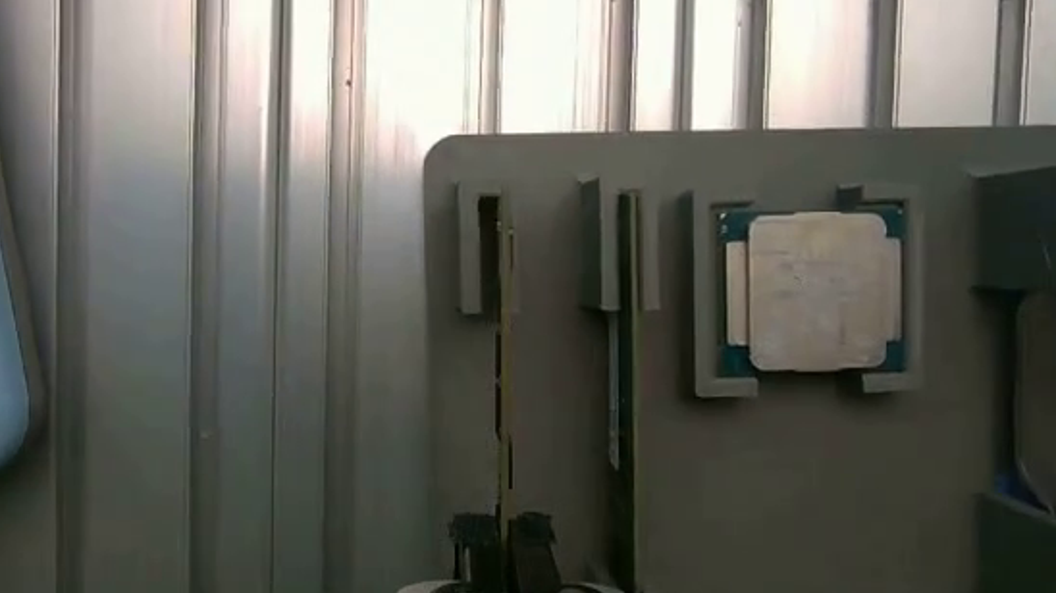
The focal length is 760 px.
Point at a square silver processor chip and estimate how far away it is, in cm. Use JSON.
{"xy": [821, 268], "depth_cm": 20.5}
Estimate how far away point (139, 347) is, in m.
0.22
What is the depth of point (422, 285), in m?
0.22
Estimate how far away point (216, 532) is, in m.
0.22
